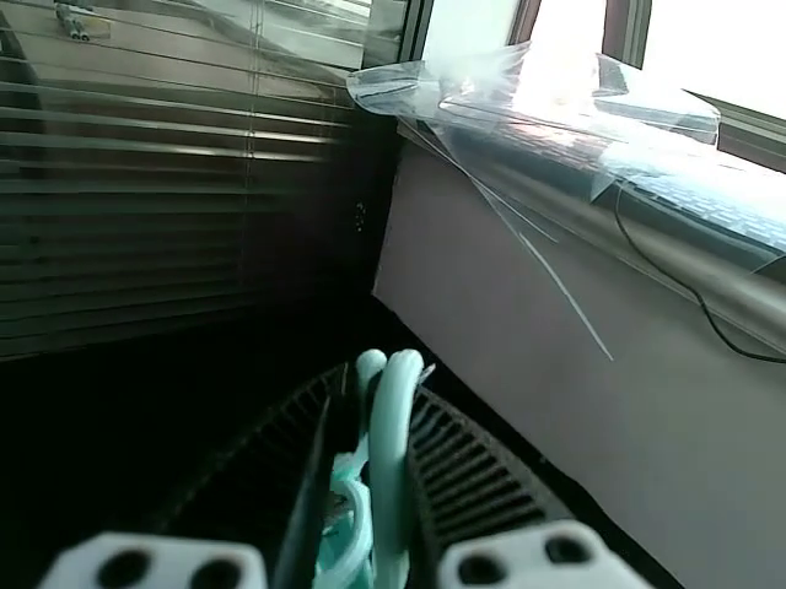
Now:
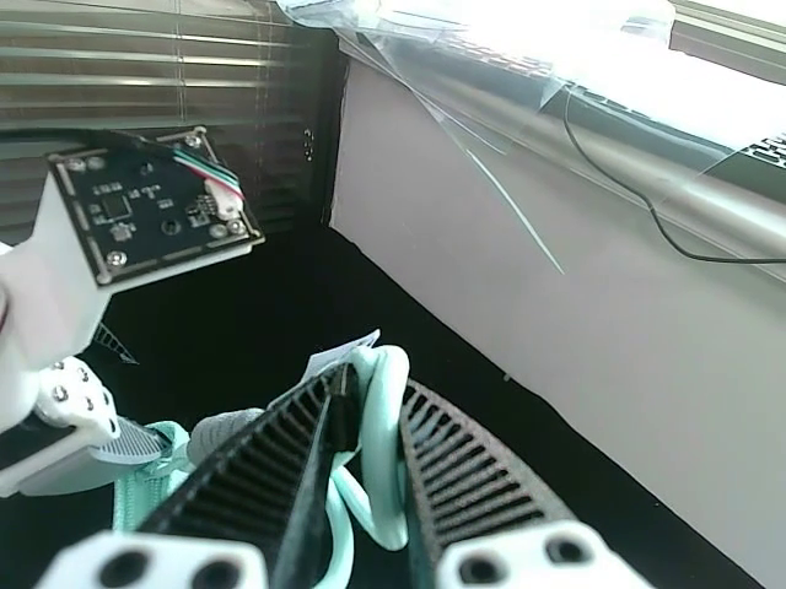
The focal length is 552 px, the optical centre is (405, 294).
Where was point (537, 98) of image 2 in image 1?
[588, 190]
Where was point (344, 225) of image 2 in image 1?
[385, 294]
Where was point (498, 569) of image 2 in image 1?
on the gripper
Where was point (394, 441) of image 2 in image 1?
moved
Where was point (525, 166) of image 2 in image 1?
[572, 251]
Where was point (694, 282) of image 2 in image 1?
[744, 380]
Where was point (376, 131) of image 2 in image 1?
[425, 208]
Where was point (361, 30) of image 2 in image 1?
[422, 118]
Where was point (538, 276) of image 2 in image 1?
[581, 360]
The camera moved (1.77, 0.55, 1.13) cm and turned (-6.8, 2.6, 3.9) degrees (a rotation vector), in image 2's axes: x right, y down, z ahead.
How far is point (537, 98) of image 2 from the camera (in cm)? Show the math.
Match in image 1: (588, 190)
Lens distortion: small
Without the rotation = (588, 190) rotated by (6.8, -2.6, -3.9) degrees = (556, 111)
Disparity in x = 556 - 537 = 19 px
Pixels from centre = 556 - 405 = 151 px
Depth = (focal length * move right - pixels from centre * move ahead) / disparity = (552 * 1.77 - 151 * 1.13) / 19 = (977.04 - 170.63) / 19 = 806.41 / 19 = 42.4 cm
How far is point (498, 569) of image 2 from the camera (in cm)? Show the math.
Match in image 1: it moves with the camera, so can't triangulate
Estimated depth ~ 7.4 cm
